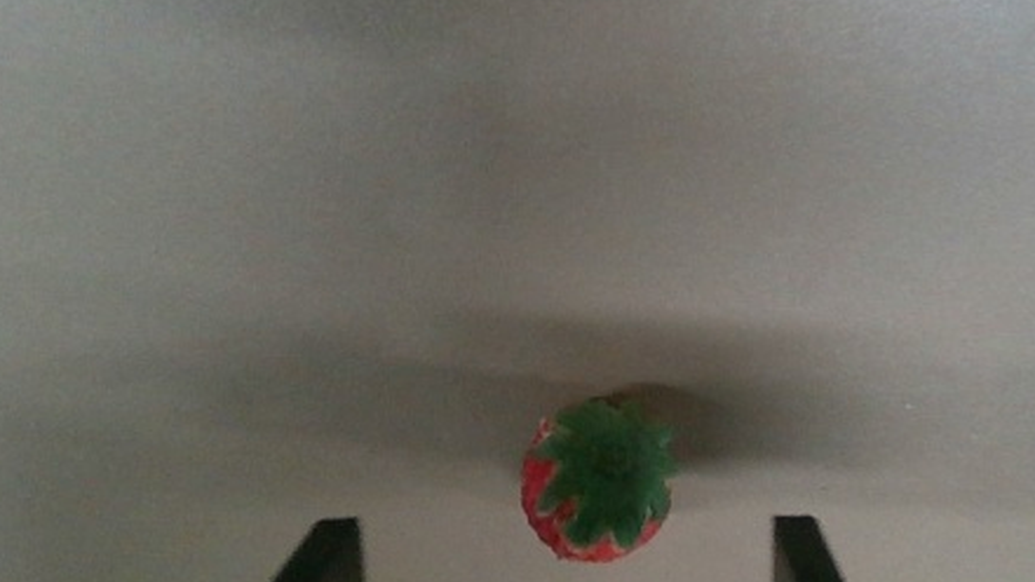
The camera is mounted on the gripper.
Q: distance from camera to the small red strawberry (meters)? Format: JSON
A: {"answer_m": 0.177}
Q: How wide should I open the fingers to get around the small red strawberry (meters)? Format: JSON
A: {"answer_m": 0.028}
